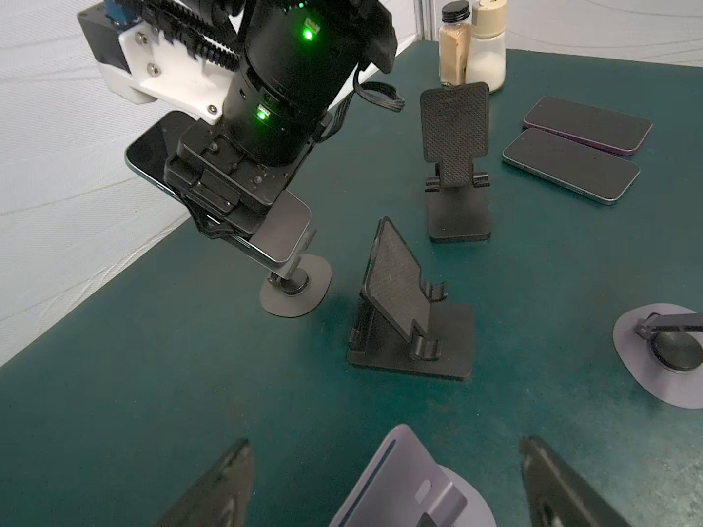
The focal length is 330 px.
Centering the claw on the purple-grey stand at column 409, row 508 means moving it 0.6 in to the right and 3.9 in down.
The estimated depth of the dark phone at column 153, row 145 from the camera is 10.6 in.
From the end effector fingertips to the grey round-based phone stand at column 295, row 294 it is 11.6 in.
